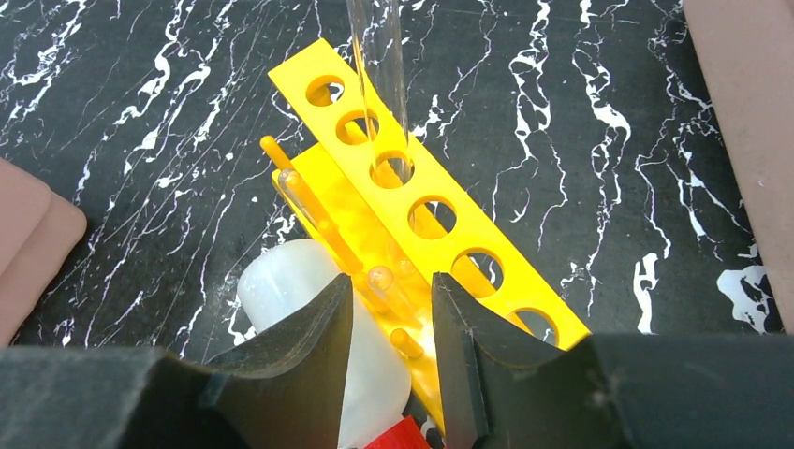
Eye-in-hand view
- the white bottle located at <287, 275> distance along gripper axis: 0.038 meters
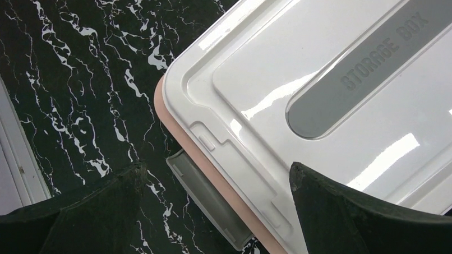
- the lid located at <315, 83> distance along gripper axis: 0.067 meters
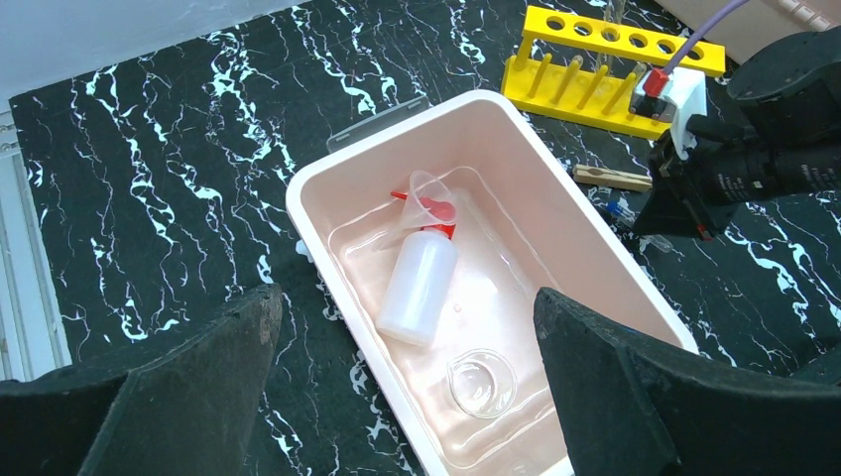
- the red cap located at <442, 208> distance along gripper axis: 0.227 meters
